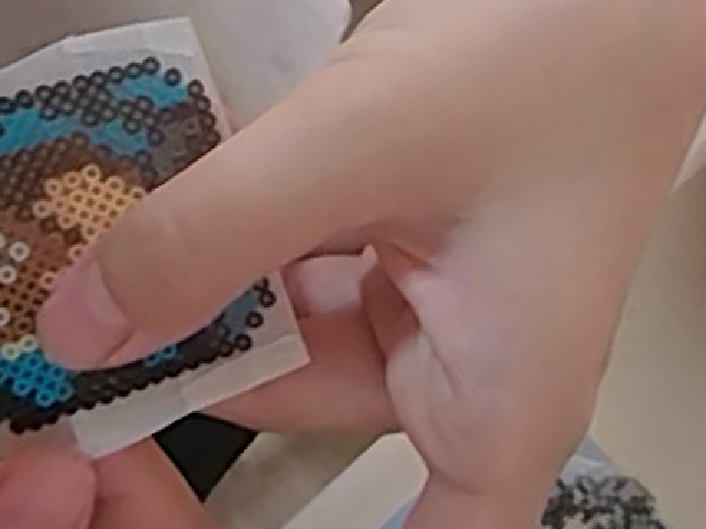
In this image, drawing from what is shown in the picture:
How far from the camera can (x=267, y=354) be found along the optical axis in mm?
172

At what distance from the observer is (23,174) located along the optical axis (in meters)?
0.169

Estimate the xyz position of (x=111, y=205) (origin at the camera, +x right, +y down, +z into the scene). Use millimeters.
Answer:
(-37, -9, 170)

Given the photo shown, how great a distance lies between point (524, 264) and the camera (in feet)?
0.482

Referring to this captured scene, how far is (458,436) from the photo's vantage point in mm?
155

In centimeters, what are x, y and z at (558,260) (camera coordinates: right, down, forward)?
(2.8, -0.1, 14.7)

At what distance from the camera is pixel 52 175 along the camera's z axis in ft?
0.554

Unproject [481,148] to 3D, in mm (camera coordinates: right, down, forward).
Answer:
(17, -16, 145)

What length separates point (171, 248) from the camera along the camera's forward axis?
150mm

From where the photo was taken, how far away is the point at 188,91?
0.172 meters

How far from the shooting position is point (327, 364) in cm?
17.3

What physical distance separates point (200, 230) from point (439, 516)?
56mm

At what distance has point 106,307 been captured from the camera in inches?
6.27
